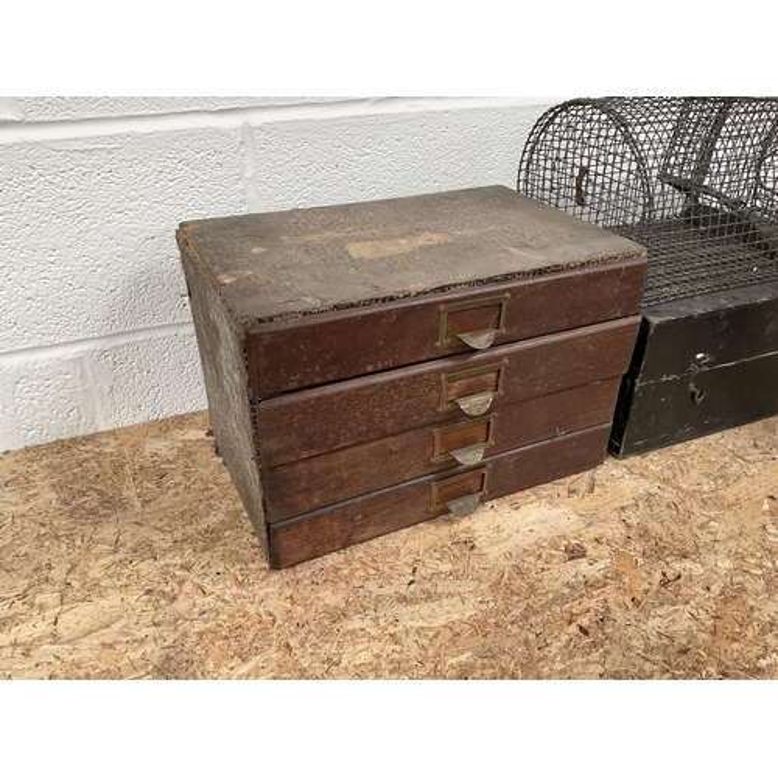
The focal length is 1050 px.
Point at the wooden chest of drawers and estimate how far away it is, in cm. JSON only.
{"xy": [406, 355], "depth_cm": 100.0}
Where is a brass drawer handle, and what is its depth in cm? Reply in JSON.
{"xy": [473, 322], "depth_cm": 101.3}
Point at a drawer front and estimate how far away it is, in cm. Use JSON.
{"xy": [436, 325], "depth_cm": 99.5}
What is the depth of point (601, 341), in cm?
110.1
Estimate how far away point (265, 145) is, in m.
1.209
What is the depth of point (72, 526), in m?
1.120
